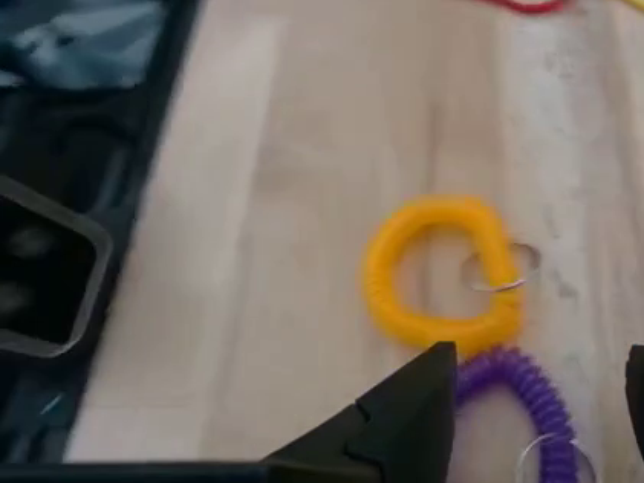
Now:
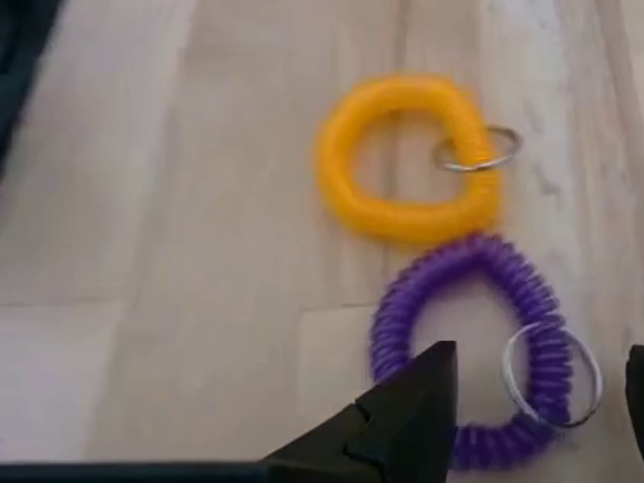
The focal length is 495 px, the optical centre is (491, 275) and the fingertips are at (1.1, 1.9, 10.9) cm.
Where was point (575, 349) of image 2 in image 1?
[582, 462]
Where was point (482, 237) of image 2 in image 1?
[502, 351]
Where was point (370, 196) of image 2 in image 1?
[408, 312]
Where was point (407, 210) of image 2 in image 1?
[439, 324]
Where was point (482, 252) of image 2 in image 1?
[502, 366]
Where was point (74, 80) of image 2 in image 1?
[168, 205]
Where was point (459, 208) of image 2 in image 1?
[484, 324]
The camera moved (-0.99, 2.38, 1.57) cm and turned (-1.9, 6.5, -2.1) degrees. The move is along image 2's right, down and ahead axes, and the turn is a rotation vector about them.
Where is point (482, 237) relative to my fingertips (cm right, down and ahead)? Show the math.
In image 1: (502, 351)
Lens distortion: small
Without the rotation = (502, 351) rotated by (1.9, -6.5, 2.1) degrees = (443, 334)
Parallax in y = 334 − 237 = 97 px
Pixels from centre = 334 − 275 = 59 px
Depth = (focal length × move down − pixels from centre × move ahead) ÷ parallax = (495 × 2.38 − 59 × 1.57) ÷ 97 = (1178.1 − 92.63) ÷ 97 = 1085.47 ÷ 97 = 11.2 cm
Right of the camera = (x − centre x) × depth ÷ focal length = (482 − 491) × 11.2 ÷ 495 = -0.2 cm
Down from the camera = (y − centre y) × depth ÷ focal length = (237 − 275) × 11.2 ÷ 495 = -0.9 cm
Offset = (right, down, depth) − fingertips = (-0.2, -0.9, 11.2) − (1.1, 1.9, 10.9) = (-1.3, -2.8, 0.3) cm
Between the fingers? no
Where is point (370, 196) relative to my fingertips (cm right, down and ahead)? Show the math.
In image 1: (408, 312)
Lens distortion: small
Without the rotation = (408, 312) rotated by (1.9, -6.5, 2.1) degrees = (348, 292)
Parallax in y = 292 − 196 = 96 px
Pixels from centre = 292 − 275 = 17 px
Depth = (focal length × move down − pixels from centre × move ahead) ÷ parallax = (495 × 2.38 − 17 × 1.57) ÷ 96 = (1178.1 − 26.69) ÷ 96 = 1151.41 ÷ 96 = 12.0 cm
Right of the camera = (x − centre x) × depth ÷ focal length = (370 − 491) × 12.0 ÷ 495 = -2.9 cm
Down from the camera = (y − centre y) × depth ÷ focal length = (196 − 275) × 12.0 ÷ 495 = -1.9 cm
Offset = (right, down, depth) − fingertips = (-2.9, -1.9, 12.0) − (1.1, 1.9, 10.9) = (-4.0, -3.8, 1.1) cm
Between the fingers? no
